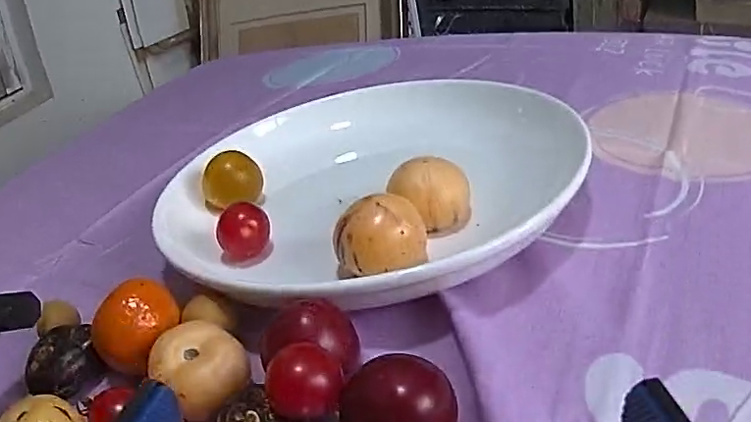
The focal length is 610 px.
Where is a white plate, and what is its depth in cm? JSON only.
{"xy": [508, 140], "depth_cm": 38.5}
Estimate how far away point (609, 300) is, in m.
0.26
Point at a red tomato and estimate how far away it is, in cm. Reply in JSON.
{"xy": [244, 231], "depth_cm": 30.9}
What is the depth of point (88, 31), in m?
1.39
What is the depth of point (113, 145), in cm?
59.4
